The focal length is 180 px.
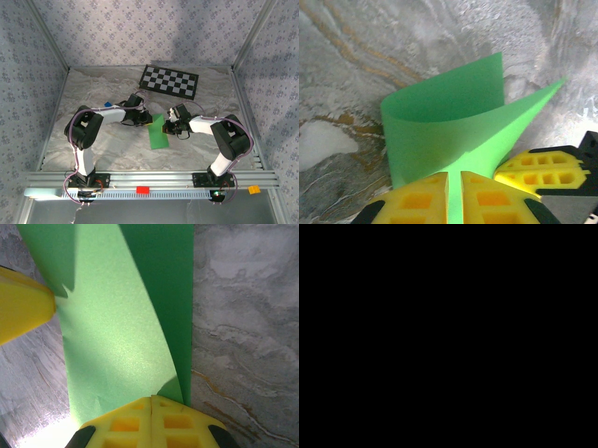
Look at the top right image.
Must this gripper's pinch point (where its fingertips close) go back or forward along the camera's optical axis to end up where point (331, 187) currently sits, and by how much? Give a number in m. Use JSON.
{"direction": "back", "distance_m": 0.018}

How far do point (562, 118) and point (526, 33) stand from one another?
5.93 inches

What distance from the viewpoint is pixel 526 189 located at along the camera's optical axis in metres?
0.129

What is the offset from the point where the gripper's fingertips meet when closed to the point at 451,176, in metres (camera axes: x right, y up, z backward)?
(-0.001, -0.007, -0.025)

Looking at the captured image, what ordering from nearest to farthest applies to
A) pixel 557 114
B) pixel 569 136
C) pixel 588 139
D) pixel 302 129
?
1. pixel 302 129
2. pixel 588 139
3. pixel 557 114
4. pixel 569 136

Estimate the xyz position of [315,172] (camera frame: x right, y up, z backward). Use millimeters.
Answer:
(-52, -23, -70)

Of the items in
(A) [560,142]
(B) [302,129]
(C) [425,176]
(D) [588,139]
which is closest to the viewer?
(B) [302,129]

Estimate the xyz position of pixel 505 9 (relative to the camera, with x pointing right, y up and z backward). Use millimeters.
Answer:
(35, 66, -117)

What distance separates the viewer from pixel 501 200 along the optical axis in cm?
7.0

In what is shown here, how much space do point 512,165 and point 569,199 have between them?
0.046m

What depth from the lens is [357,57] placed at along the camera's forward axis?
70mm

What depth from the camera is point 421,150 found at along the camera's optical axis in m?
0.097

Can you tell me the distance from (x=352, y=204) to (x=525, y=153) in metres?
0.138

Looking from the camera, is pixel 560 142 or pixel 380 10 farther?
pixel 560 142

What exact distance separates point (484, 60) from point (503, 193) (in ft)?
0.258

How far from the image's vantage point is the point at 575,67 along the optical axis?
22.3 cm

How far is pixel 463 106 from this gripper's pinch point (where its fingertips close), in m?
0.043

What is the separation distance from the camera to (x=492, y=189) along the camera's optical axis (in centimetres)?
7.1

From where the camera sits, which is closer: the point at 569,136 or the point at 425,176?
the point at 425,176

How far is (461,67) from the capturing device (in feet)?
0.342

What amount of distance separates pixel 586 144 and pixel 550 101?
5.5 cm

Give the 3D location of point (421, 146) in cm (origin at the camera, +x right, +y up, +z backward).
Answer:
(-1.5, -1.8, -9.6)

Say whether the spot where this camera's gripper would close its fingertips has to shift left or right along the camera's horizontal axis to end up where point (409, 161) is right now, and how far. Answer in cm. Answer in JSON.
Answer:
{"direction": "left", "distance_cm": 2.3}

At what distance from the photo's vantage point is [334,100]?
68 mm

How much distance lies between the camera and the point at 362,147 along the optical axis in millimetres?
79

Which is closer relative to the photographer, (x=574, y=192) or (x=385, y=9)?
(x=385, y=9)
